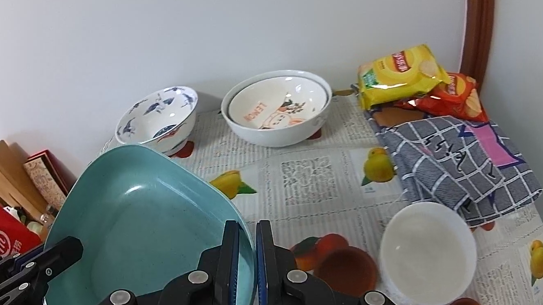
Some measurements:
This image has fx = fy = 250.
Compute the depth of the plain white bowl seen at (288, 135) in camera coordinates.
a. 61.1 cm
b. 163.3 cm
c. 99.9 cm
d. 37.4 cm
d
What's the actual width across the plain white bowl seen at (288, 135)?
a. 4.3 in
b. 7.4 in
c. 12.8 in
b
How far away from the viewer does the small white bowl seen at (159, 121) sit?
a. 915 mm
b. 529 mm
b
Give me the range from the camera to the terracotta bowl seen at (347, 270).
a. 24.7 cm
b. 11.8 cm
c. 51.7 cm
a
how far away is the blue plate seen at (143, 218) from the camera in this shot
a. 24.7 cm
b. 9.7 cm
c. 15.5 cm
c
